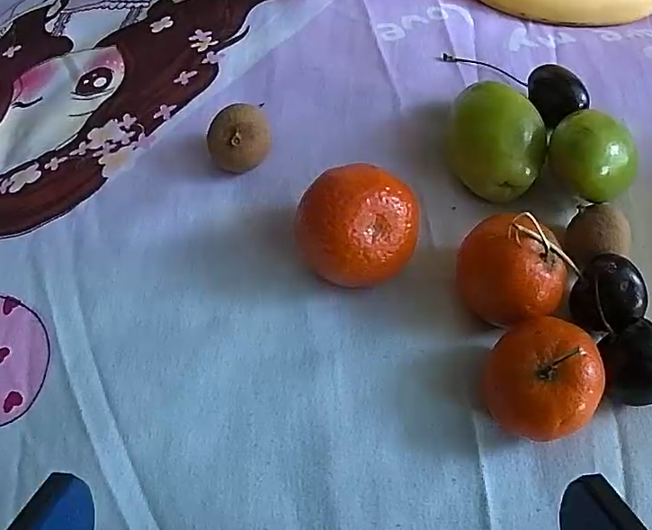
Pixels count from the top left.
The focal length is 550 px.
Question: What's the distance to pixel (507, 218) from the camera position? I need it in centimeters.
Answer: I'd estimate 17.3 cm.

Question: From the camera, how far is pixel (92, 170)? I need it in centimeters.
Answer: Around 22.4 cm.

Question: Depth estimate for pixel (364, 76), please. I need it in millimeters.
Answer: It's 240 mm away.

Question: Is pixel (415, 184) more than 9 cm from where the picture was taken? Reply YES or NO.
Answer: YES

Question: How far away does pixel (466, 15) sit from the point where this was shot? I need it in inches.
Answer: Somewhere near 10.4 in.

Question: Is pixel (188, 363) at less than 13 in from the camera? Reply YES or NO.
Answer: YES

